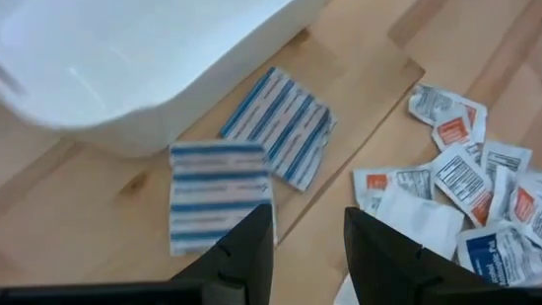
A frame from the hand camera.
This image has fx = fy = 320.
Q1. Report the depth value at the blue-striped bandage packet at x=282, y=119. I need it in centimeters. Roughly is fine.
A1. 21 cm

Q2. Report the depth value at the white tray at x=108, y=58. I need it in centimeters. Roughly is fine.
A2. 20 cm

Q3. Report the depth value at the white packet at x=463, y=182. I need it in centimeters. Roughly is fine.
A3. 22 cm

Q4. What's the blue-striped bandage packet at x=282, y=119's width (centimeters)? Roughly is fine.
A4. 6 cm

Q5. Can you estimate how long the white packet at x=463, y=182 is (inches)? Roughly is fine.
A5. 2 in

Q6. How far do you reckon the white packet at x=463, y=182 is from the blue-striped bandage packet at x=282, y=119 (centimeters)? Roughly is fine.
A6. 13 cm

